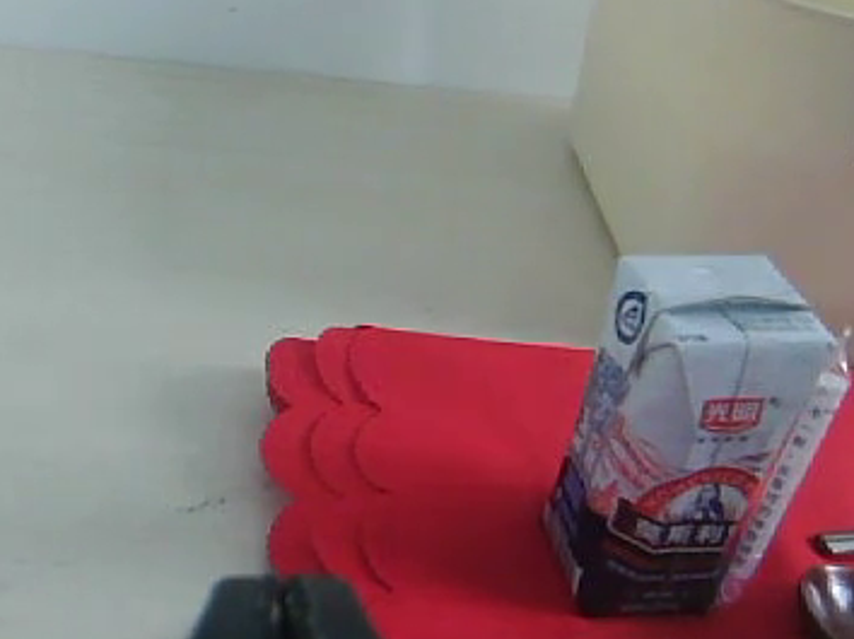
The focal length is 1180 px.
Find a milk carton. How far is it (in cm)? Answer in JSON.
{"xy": [715, 374], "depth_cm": 29.4}
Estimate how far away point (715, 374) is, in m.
0.294
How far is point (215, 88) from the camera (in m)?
0.658
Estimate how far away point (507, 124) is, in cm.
65.0
